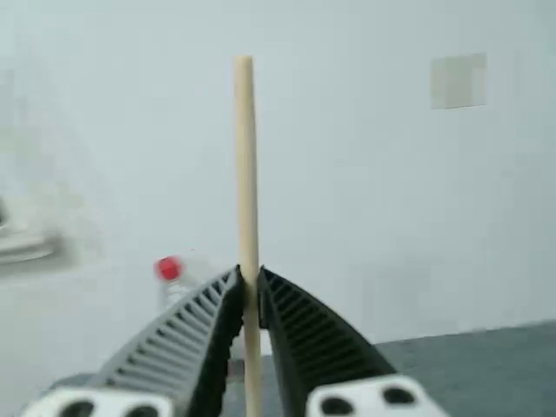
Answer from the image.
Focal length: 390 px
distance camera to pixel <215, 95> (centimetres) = 48.2
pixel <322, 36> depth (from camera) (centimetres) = 46.2
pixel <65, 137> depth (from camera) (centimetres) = 50.5
